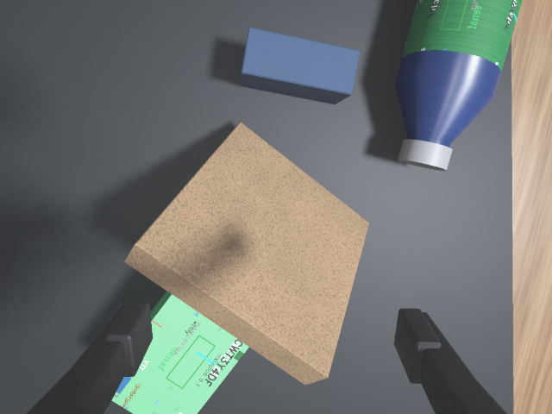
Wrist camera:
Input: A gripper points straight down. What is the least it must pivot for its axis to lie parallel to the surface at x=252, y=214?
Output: Roughly 42 deg
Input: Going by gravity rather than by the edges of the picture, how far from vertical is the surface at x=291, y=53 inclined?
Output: Roughly 90 deg
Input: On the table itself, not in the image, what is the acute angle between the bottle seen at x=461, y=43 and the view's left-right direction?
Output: Roughly 76 deg
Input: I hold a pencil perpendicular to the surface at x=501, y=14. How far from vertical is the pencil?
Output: Roughly 15 deg
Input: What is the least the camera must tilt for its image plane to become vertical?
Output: Roughly 81 deg
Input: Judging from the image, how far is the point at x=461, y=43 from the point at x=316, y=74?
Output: Roughly 0.080 metres
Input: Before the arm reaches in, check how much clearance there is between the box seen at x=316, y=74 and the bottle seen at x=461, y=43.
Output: Roughly 0.030 metres
